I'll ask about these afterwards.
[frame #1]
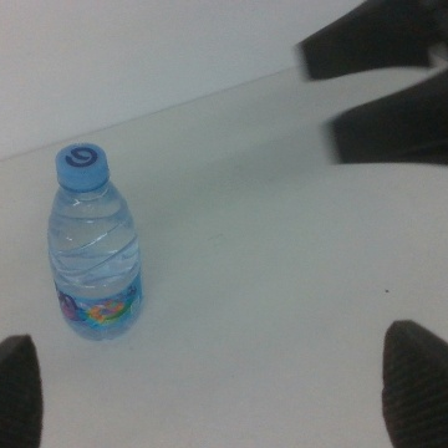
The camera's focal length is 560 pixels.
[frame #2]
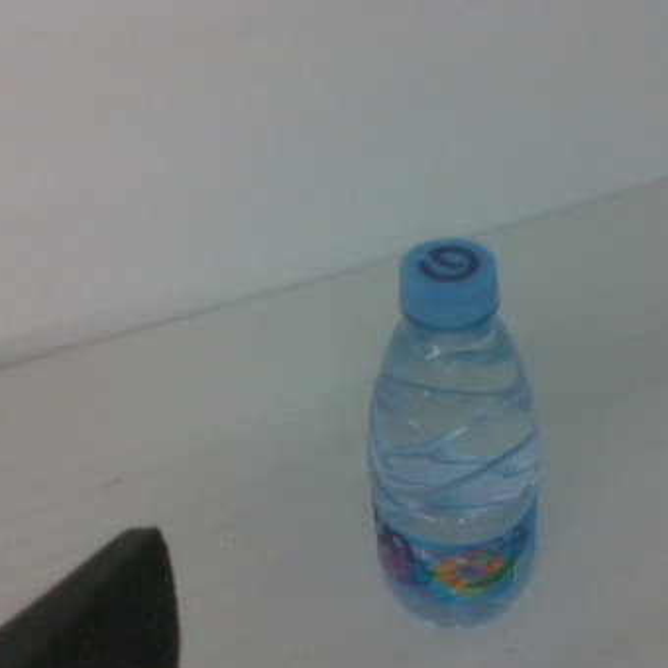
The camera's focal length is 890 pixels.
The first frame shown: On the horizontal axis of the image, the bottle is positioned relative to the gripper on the left.
